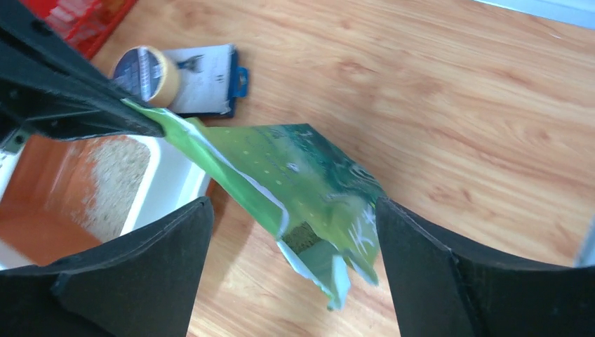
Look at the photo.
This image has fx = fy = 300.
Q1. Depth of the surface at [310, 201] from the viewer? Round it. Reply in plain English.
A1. Its depth is about 24 centimeters.

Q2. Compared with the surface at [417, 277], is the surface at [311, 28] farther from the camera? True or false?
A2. true

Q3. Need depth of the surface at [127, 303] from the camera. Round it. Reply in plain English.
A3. The surface at [127, 303] sits about 8 centimeters away.

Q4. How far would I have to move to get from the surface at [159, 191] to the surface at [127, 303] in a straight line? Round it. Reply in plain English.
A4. The distance is about 29 centimeters.

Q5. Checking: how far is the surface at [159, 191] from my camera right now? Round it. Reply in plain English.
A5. Close to 34 centimeters.

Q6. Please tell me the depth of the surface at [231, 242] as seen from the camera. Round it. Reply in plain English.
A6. Around 48 centimeters.

